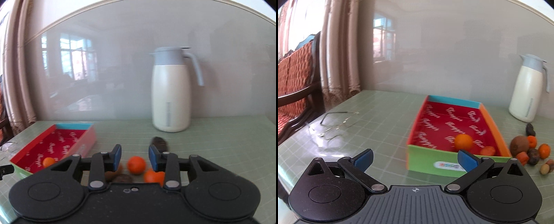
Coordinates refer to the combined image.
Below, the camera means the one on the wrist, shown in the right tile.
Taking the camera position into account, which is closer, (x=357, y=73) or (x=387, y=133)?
(x=387, y=133)

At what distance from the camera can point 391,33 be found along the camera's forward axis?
0.499 meters

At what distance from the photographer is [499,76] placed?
0.457 m

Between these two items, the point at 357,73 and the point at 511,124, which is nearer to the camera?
the point at 511,124

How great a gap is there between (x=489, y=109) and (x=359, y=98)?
1.759 ft

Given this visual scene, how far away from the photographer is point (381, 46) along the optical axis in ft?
1.769

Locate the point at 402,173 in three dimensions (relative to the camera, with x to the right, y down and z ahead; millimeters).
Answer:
(-23, 91, 203)

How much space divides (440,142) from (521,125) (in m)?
0.347

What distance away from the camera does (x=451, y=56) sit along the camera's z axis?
1.589 ft

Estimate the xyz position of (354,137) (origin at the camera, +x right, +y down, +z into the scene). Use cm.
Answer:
(-14.4, 4.3, 27.5)

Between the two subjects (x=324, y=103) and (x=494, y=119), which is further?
(x=324, y=103)

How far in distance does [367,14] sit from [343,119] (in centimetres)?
55.6

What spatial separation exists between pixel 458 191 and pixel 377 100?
47.7 centimetres

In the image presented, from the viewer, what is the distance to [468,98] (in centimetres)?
54.1

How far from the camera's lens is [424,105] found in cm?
32.4

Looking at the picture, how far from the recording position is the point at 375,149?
249mm

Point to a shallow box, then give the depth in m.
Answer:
(421, 156), 0.182 m

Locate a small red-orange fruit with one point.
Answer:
[487, 151]

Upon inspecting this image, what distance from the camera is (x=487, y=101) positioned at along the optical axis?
0.520 m

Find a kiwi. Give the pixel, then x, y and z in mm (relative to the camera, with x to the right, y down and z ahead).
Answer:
[519, 145], at (230, 59, 216)
